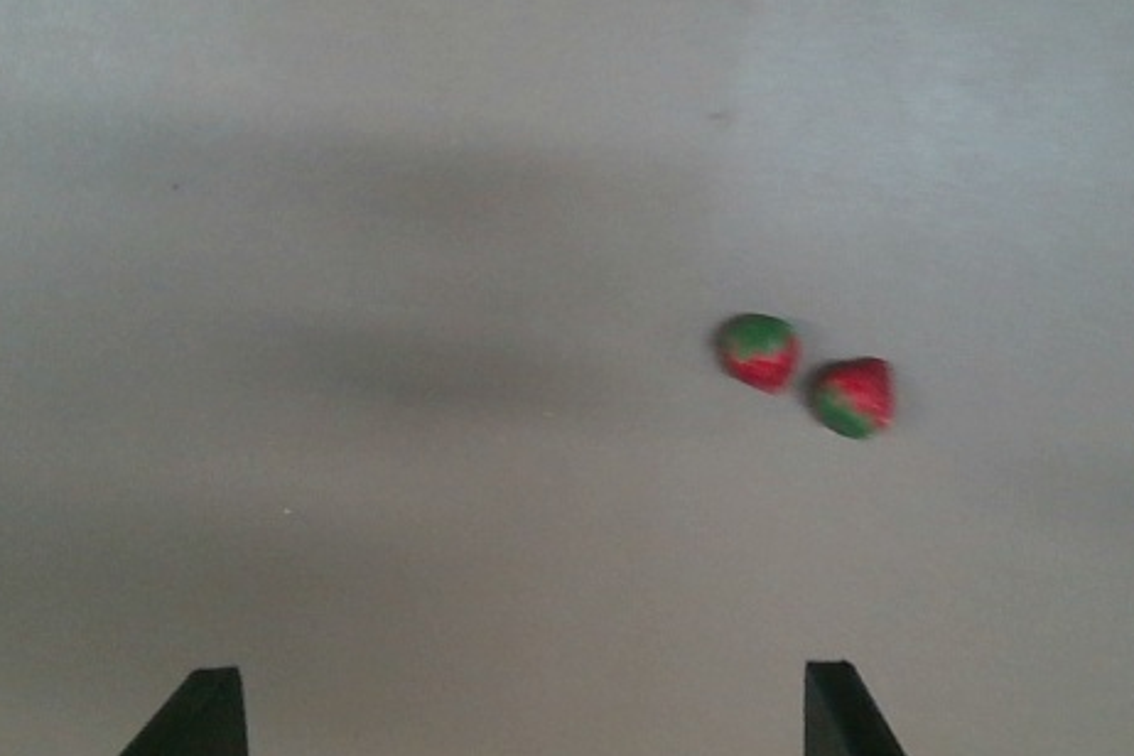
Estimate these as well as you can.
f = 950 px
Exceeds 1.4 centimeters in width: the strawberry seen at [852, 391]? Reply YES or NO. YES
